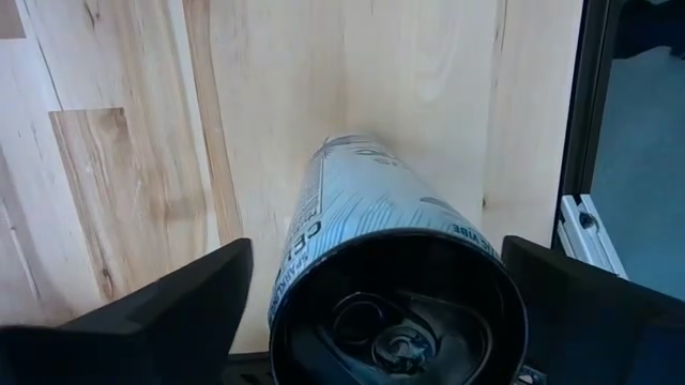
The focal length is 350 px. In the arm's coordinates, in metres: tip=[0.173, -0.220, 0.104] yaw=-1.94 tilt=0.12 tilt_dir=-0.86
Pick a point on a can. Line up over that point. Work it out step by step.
Can: at (396, 308)
Where the gripper would land: (376, 255)
Gap right in the picture ≈ -0.001 m
Gap up in the picture ≈ 0.003 m
Picture right, in the arm's axes = (cos(yaw), sin(yaw)) = (cos(-1.94), sin(-1.94)) = (-0.361, -0.933)
Picture up, in the arm's axes = (-sin(yaw), cos(yaw)) = (0.933, -0.361)
Move = gap right · picture right + gap up · picture up = -0.001 · (-0.361, -0.933) + 0.003 · (0.933, -0.361) = (0.003, 0.000) m
Goal = tip + move = (0.173, -0.220) + (0.003, 0.000) = (0.176, -0.220) m
Length of the move = √(0.003² + 0.000²) = 0.003 m
Lined up before moving (within 0.02 m)? 0.003 < 0.02, so yes
